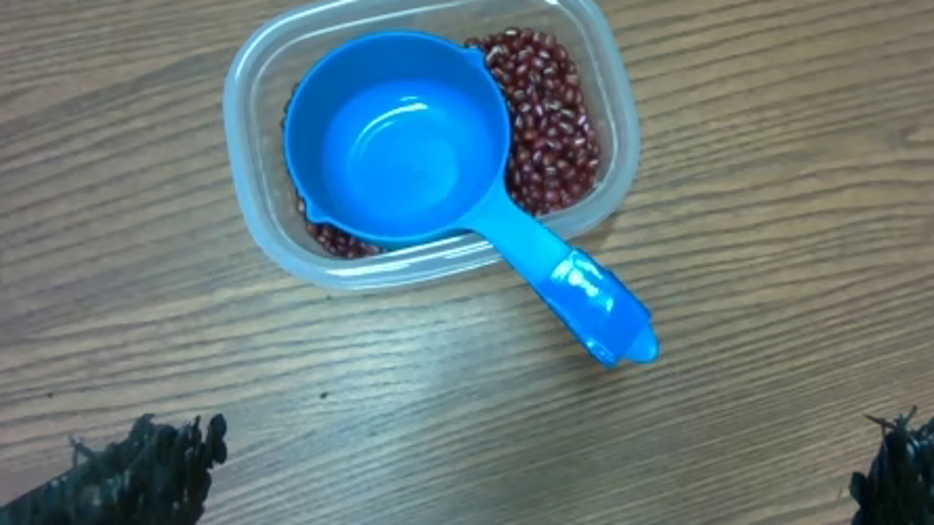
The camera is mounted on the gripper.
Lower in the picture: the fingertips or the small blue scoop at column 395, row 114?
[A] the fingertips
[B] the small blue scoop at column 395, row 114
A
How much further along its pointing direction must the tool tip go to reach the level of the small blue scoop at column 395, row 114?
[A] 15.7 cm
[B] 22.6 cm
B
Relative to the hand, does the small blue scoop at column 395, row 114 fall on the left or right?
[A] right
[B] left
B
